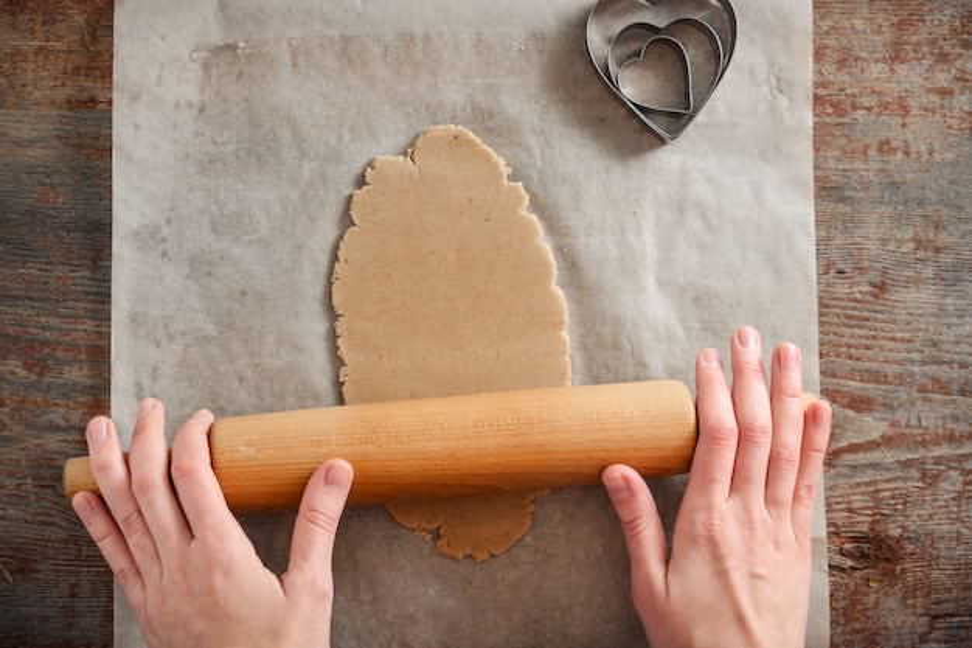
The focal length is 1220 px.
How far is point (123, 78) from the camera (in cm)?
69.6
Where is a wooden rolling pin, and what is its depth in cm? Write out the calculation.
Position in the image: (451, 446)
Opposite edges: (64, 474), (693, 423)
Apparent span = sqrt((693 - 64)^2 + (474 - 423)^2) = 631 px
Actual span ≈ 33.2 cm
Depth = focal length * actual span / apparent span = 1220 * 33.2 / 631 = 64.2 cm
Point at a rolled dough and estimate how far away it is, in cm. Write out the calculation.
Position in the image: (447, 306)
Opposite edges: (429, 129), (475, 558)
Apparent span = sqrt((475 - 429)^2 + (558 - 129)^2) = 431 px
Actual span ≈ 24.4 cm
Depth = focal length * actual span / apparent span = 1220 * 24.4 / 431 = 69.1 cm
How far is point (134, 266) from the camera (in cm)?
69.0
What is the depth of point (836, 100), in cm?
71.2
